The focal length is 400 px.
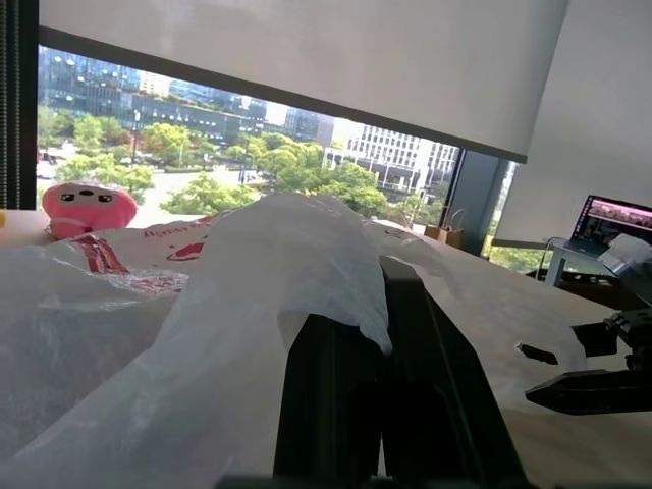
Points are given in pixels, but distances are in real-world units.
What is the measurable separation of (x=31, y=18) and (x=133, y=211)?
0.279 meters

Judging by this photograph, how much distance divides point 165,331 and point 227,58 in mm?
641

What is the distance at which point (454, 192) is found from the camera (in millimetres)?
1175

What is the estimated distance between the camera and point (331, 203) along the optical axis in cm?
10.1

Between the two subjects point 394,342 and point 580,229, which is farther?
point 580,229

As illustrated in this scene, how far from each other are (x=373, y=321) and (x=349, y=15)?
80.0 cm

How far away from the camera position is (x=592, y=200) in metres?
1.134

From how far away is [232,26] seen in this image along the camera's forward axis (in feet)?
2.081

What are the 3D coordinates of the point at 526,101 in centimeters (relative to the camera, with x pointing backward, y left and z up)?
(-104.0, -51.0, 37.1)

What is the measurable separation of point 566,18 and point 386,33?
562mm

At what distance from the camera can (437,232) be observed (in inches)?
47.12

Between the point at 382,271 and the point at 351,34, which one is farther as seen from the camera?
the point at 351,34

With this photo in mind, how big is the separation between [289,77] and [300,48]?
5.3 centimetres

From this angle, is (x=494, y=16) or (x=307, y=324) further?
(x=494, y=16)

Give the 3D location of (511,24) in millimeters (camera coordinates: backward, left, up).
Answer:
(-940, -428, 514)

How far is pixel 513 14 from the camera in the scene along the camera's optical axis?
36.78 inches

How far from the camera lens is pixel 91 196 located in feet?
1.452

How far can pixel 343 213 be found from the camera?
0.310 ft

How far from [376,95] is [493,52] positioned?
1.125 feet

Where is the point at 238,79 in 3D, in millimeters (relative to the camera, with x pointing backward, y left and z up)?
(-663, 145, 271)

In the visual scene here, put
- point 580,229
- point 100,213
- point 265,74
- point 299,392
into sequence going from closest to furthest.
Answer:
1. point 299,392
2. point 100,213
3. point 265,74
4. point 580,229

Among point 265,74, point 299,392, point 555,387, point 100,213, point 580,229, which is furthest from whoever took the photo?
point 580,229

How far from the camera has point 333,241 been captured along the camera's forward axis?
8.1cm
